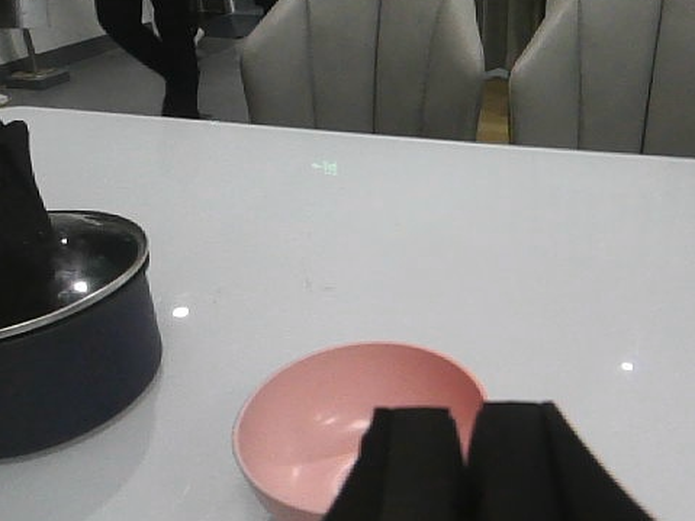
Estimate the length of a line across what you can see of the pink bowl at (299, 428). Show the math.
Real size ≈ 12.8 cm
Edge pixels: (247, 477), (458, 364)
Size in the image = sqrt((458 - 247)^2 + (477 - 364)^2) = 239 px
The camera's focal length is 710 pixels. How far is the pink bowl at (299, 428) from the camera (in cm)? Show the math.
Depth = focal length * real size / size in the image = 710 * 12.8 / 239 = 38.0 cm
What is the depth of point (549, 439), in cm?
10.4
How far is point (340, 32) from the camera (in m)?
1.374
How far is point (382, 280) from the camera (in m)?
0.618
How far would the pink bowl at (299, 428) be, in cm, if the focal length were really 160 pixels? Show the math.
Depth = focal length * real size / size in the image = 160 * 12.8 / 239 = 8.6 cm
